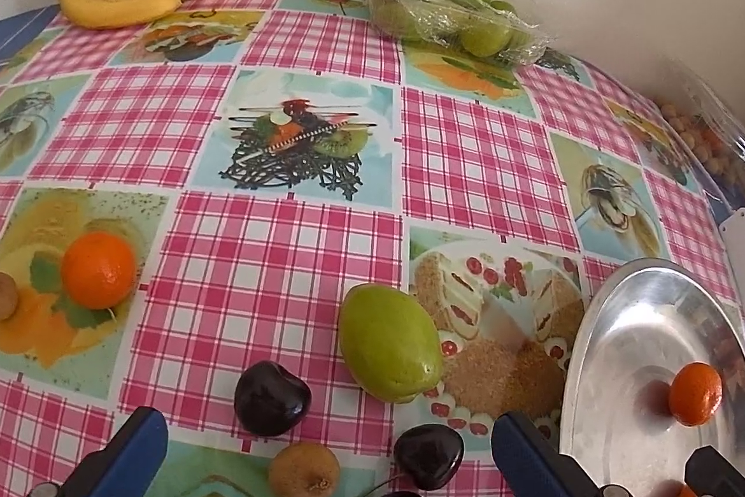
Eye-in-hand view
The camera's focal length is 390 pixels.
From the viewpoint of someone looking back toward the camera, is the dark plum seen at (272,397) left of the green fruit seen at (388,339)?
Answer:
no
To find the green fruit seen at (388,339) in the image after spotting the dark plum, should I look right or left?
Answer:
right
